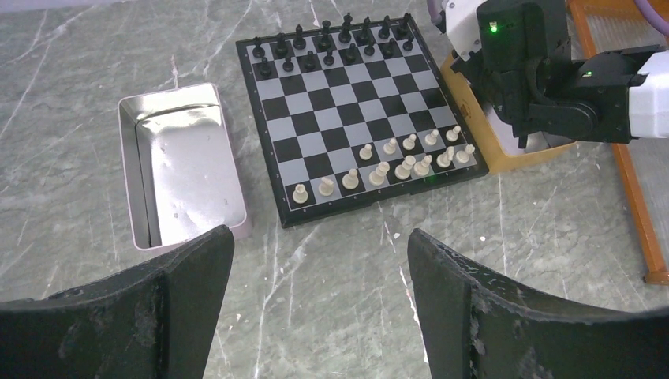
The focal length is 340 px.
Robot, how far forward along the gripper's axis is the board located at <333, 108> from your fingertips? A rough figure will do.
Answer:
30 centimetres
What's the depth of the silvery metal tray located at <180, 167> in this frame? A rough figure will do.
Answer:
43 centimetres
